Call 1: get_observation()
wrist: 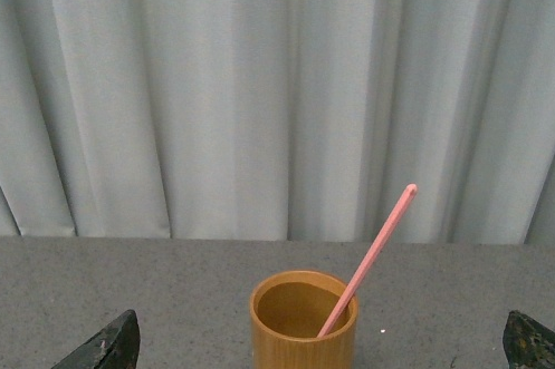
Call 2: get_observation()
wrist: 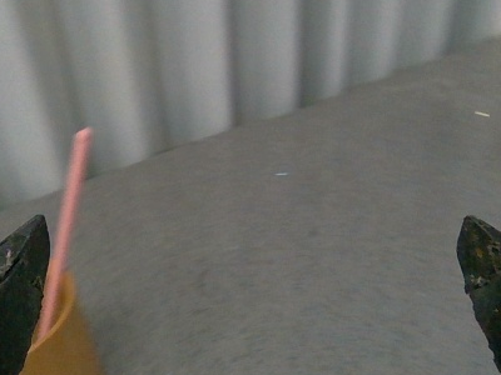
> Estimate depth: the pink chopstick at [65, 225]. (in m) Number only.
0.301
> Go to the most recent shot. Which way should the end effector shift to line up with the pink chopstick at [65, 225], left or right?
left
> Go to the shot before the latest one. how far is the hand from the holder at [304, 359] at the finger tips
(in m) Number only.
0.228
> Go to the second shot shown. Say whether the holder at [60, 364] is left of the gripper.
Yes.
